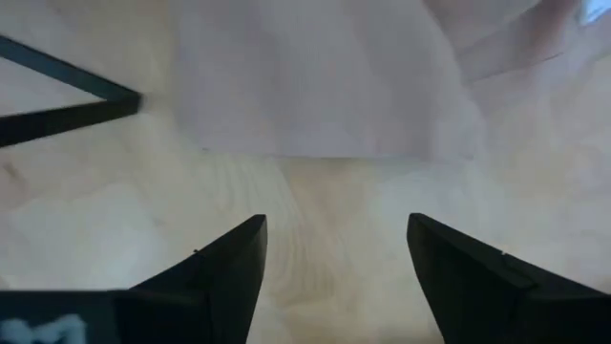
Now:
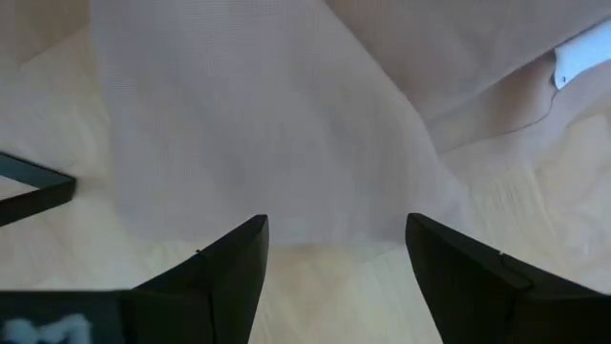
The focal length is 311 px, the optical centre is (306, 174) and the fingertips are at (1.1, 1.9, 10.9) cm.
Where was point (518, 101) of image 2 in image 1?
[544, 34]
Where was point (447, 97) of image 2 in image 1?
[479, 27]
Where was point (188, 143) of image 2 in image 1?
[240, 64]
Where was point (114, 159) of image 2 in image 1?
[174, 77]
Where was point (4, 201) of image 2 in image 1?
[75, 107]
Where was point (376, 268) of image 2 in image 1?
[403, 185]
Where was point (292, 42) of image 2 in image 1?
out of view
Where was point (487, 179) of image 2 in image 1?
[509, 107]
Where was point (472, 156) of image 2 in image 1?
[497, 85]
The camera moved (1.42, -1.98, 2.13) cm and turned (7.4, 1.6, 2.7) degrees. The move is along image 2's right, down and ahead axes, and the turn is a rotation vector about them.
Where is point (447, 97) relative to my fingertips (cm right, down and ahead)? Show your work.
In image 1: (479, 27)
Lens distortion: small, but the parallax is too slight for a reliable depth
Depth ≈ 12.7 cm
Right of the camera = (x − centre x) × depth / focal length = (447 − 306) × 12.7 / 311 = 5.8 cm
Down from the camera = (y − centre y) × depth / focal length = (97 − 174) × 12.7 / 311 = -3.1 cm
From the fingertips = (right, down, depth) − fingertips = (5.8, -3.1, 12.7) − (1.1, 1.9, 10.9) = (4.7, -5.0, 1.8) cm
Between the fingers? no
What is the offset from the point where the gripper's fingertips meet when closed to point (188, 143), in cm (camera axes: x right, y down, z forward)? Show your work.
In image 1: (240, 64)
Lens distortion: small
Corrected for the turn = (240, 64) rotated by (-7.4, -1.6, -2.7) degrees = (229, 110)
Shift in x = 229 − 188 = 41 px
Pixels from centre = 229 − 306 = -77 px
Depth = (focal length × move right − pixels from centre × move ahead) / shift = (311 × 1.42 − (-77) × 2.13) / 41 = (441.62 − (-164.01)) / 41 = 605.63 / 41 = 14.8 cm
Right of the camera = (x − centre x) × depth / focal length = (188 − 306) × 14.8 / 311 = -5.6 cm
Down from the camera = (y − centre y) × depth / focal length = (143 − 174) × 14.8 / 311 = -1.5 cm
From the fingertips = (right, down, depth) − fingertips = (-5.6, -1.5, 14.8) − (1.1, 1.9, 10.9) = (-6.7, -3.4, 3.9) cm
Between the fingers? no
